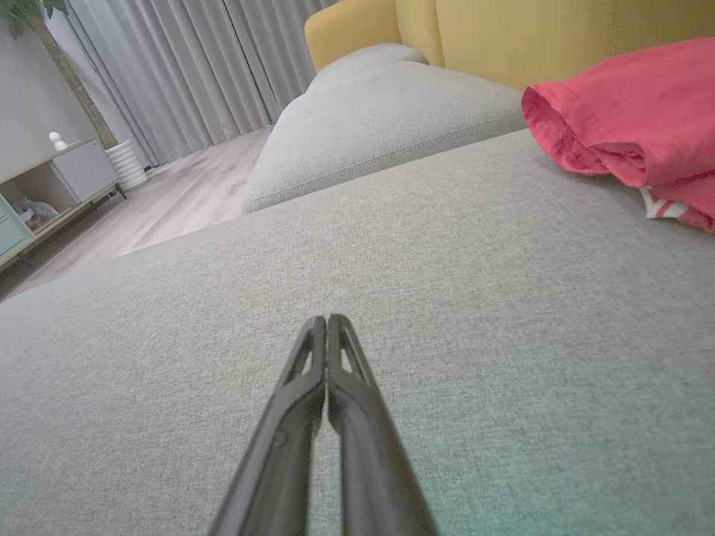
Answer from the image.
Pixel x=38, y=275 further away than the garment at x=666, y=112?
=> yes
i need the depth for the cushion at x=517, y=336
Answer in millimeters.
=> About 175 millimeters.
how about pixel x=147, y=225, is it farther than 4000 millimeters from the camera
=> no
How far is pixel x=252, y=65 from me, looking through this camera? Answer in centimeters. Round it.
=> Maybe 331 centimeters.
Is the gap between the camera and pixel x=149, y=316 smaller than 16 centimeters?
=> no
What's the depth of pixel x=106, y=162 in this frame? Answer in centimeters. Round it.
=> That's 264 centimeters.
